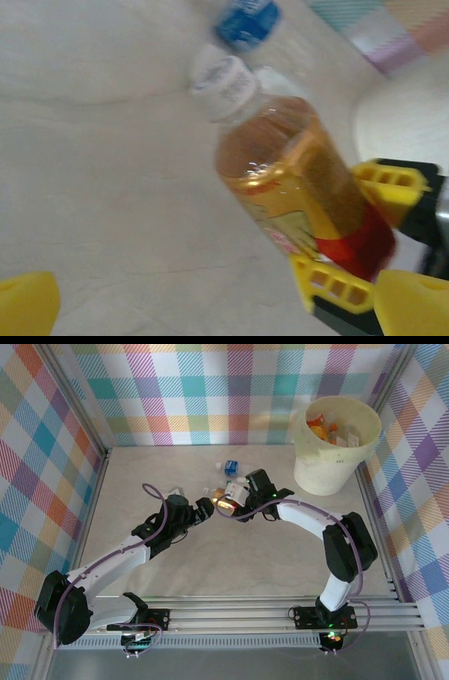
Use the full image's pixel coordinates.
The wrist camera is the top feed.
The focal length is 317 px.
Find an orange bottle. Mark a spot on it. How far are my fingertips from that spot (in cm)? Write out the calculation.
Where the fingertips would meet: at (215, 287), depth ≈ 9.3 cm
Orange bottle: at (290, 169), depth ≈ 15.4 cm
Ahead = object depth - fingertip depth = 15.4 - 9.3 = 6.1 cm
Right of the fingertips ≈ 3.7 cm
Down from the fingertips ≈ -3.5 cm
Distance = sqrt(ahead^2 + right^2 + down^2) = sqrt(6.1^2 + 3.7^2 + (-3.5)^2) = 7.9 cm
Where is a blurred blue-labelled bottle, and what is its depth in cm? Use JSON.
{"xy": [247, 16], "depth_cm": 32.5}
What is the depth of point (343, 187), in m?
0.176
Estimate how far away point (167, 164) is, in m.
0.284
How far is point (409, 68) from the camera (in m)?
0.644
